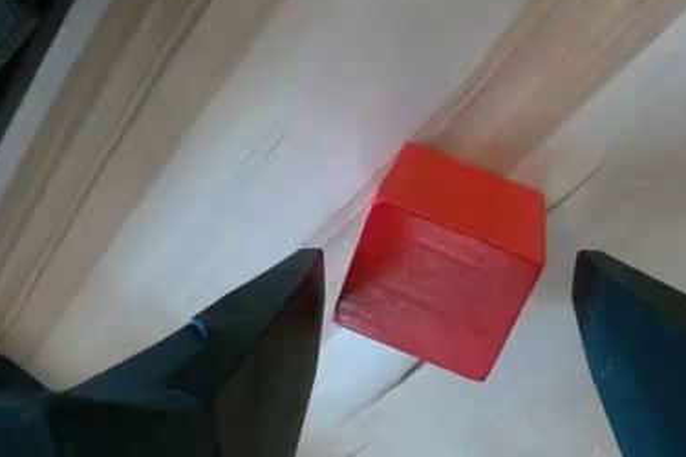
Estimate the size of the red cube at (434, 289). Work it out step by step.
Actual span ≈ 3.8 cm
Endpoints: (409, 354), (483, 171)
Apparent span = √((483 − 409)² + (354 − 171)²) = 197 px
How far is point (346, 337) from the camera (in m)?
0.146
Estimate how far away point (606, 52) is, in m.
0.108
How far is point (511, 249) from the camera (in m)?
0.098
